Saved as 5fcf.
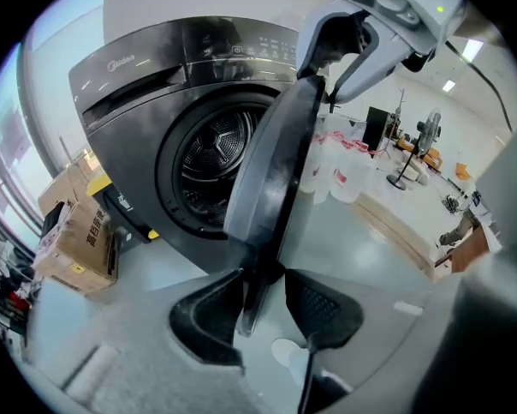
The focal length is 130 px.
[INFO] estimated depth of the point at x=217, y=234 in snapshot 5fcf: 44.0 centimetres
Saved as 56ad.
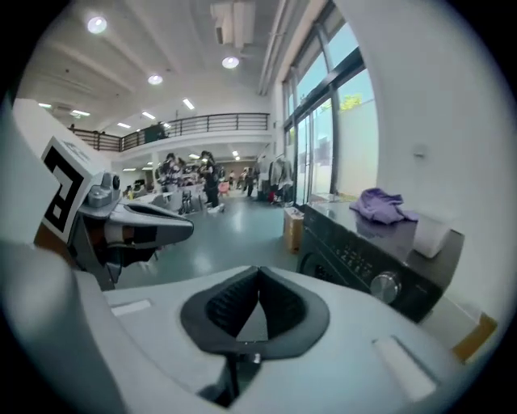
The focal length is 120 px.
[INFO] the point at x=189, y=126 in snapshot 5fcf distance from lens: 20.8 centimetres
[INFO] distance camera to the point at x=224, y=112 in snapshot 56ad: 411.2 centimetres
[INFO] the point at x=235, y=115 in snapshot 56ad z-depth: 419.2 centimetres
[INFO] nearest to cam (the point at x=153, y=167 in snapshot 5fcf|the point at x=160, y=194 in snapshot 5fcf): the point at x=153, y=167 in snapshot 5fcf
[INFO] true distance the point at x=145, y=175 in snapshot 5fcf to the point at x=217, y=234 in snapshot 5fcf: 29.2 centimetres
